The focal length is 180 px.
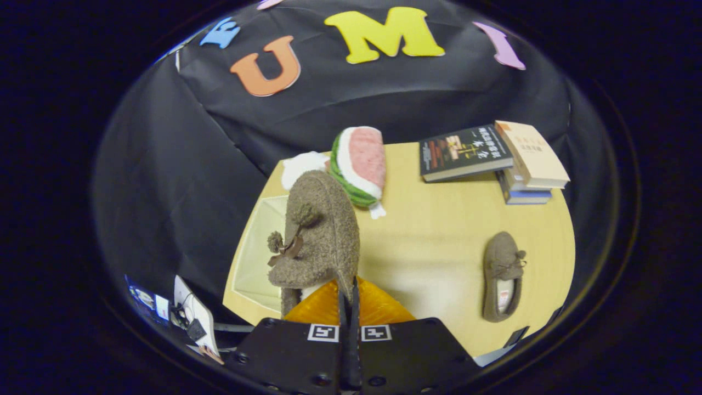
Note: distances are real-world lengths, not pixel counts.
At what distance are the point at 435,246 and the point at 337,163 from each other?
0.333 meters

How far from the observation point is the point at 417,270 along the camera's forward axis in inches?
13.17

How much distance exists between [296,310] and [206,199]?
39.41 inches

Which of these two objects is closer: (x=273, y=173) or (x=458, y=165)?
(x=458, y=165)

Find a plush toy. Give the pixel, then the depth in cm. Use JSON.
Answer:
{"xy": [360, 164], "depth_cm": 42.4}

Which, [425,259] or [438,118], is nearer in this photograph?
[425,259]

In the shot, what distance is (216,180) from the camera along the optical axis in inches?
29.46

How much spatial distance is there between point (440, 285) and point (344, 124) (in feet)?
2.375

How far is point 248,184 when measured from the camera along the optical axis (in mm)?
919

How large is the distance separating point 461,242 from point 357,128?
1.523 ft

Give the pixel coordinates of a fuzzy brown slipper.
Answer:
(318, 235)

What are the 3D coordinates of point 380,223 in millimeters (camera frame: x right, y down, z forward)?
(62, 66, 443)

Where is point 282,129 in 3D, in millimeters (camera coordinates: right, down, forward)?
(-349, -389, 727)

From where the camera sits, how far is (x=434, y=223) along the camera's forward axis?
0.392 m

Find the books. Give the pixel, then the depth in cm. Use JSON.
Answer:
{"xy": [493, 156], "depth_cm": 32.5}

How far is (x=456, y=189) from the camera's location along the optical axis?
0.424m

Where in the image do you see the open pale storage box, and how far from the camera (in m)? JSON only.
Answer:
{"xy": [258, 257], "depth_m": 0.351}

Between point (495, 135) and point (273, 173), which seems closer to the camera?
point (495, 135)

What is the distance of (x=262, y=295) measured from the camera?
1.029ft

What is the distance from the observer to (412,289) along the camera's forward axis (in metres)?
0.309

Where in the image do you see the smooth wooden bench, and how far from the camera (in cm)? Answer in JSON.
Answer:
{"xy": [439, 230], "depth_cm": 37.8}

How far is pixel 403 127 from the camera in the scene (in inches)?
25.42
